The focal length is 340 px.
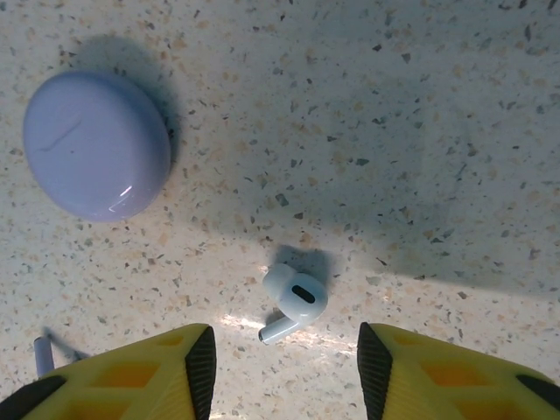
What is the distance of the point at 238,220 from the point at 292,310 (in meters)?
0.035

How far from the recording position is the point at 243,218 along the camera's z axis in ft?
0.389

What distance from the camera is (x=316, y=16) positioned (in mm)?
98

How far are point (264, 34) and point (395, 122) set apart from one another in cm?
4.7

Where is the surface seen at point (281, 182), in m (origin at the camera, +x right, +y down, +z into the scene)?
(0.000, -0.010, 0.112)

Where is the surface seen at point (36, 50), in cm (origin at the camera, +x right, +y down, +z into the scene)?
(-8.9, -5.9, 12.3)

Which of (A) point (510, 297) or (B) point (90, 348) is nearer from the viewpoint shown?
(A) point (510, 297)

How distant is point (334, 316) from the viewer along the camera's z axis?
12.0cm

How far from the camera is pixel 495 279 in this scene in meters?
0.104

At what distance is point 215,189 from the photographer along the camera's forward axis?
119 mm

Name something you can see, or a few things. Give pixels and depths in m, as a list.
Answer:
- flat round purple disc [96, 144]: 0.103 m
- thin lavender stem [44, 354]: 0.151 m

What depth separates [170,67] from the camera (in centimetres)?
11.2

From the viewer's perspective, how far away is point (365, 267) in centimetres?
11.3

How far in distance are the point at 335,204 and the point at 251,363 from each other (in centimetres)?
7.2

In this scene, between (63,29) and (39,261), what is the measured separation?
9.4cm

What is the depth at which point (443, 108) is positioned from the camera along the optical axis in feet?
0.315

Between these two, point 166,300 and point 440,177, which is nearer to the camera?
point 440,177

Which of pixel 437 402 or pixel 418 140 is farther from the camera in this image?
pixel 418 140
